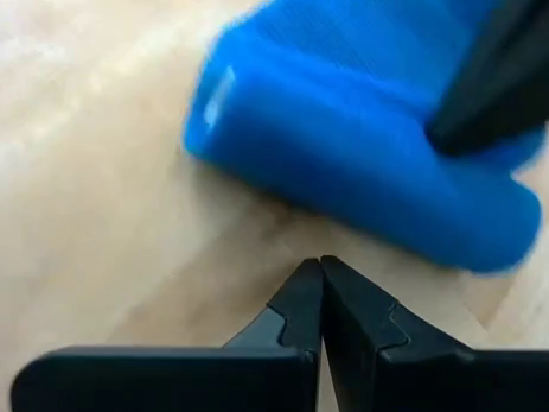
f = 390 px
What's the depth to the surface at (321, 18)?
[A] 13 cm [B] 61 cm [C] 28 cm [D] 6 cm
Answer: A
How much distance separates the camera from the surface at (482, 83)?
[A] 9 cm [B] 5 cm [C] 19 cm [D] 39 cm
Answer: A
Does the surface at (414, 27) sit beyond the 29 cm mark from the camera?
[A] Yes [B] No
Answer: B
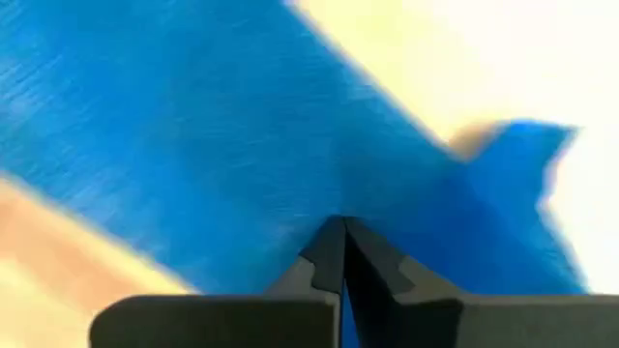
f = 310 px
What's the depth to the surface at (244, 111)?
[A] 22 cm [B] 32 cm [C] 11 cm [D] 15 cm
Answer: C
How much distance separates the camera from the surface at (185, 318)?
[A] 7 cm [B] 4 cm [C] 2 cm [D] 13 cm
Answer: B
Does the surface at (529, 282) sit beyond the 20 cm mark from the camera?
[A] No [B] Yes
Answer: A
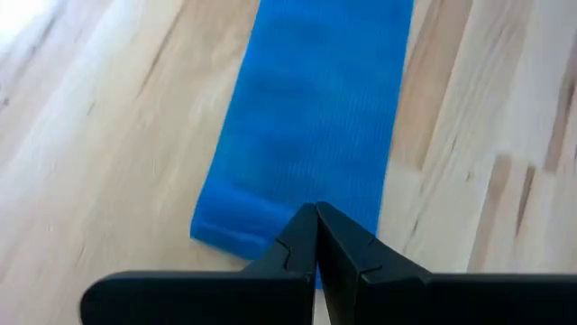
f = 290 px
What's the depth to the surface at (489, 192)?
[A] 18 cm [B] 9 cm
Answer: A
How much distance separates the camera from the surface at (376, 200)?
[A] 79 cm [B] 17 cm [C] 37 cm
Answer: B
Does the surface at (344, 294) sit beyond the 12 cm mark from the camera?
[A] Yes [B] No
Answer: B
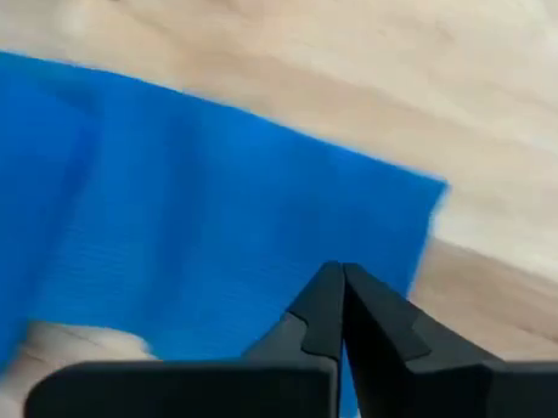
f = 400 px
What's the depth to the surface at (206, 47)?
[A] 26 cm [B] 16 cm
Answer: B
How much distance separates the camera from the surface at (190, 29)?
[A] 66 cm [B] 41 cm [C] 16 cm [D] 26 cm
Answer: C
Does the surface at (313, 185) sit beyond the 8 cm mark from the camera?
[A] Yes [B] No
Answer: A
